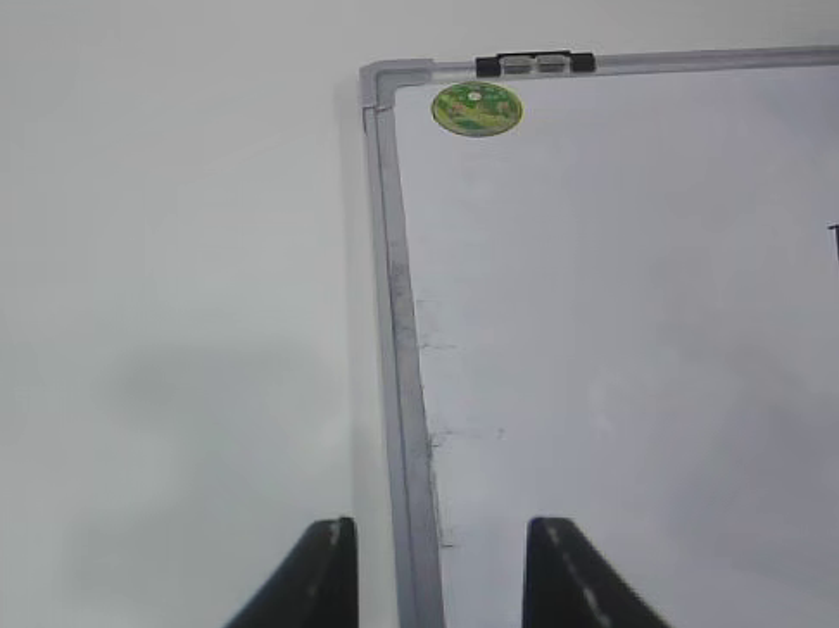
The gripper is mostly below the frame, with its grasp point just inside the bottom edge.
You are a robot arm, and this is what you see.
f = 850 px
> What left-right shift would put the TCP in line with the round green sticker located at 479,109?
right by 0.027 metres
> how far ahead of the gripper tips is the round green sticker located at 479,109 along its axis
0.428 metres
